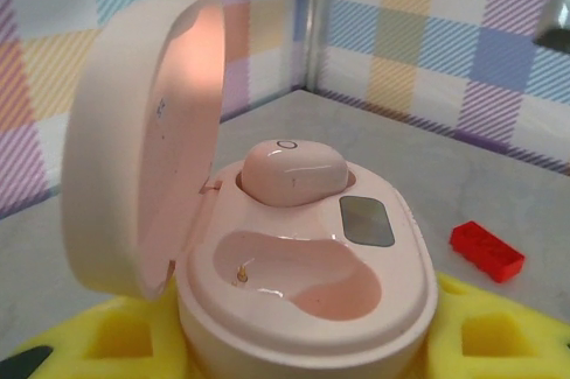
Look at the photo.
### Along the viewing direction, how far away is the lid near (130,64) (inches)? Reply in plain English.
The estimated depth of the lid near (130,64) from the camera is 2.0 inches.

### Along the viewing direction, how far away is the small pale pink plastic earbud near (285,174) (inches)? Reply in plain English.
The estimated depth of the small pale pink plastic earbud near (285,174) from the camera is 3.3 inches.

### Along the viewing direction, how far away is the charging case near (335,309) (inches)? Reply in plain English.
The estimated depth of the charging case near (335,309) from the camera is 2.6 inches.

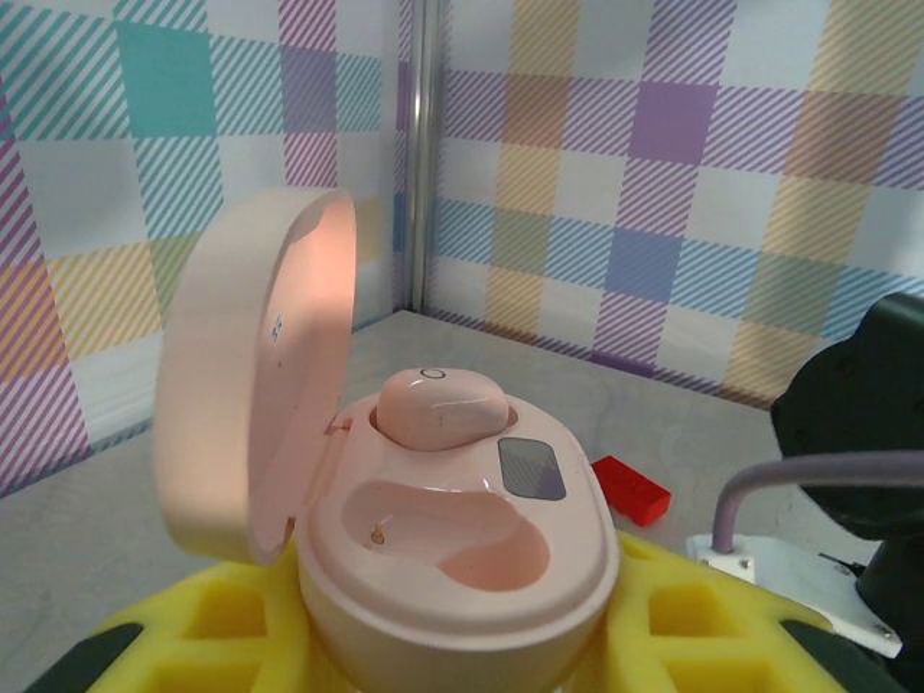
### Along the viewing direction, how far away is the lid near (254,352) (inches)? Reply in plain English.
The estimated depth of the lid near (254,352) from the camera is 2.0 inches.

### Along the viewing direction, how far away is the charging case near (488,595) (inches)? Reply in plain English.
The estimated depth of the charging case near (488,595) from the camera is 2.2 inches.

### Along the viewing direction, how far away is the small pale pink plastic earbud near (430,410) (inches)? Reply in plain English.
The estimated depth of the small pale pink plastic earbud near (430,410) from the camera is 3.3 inches.

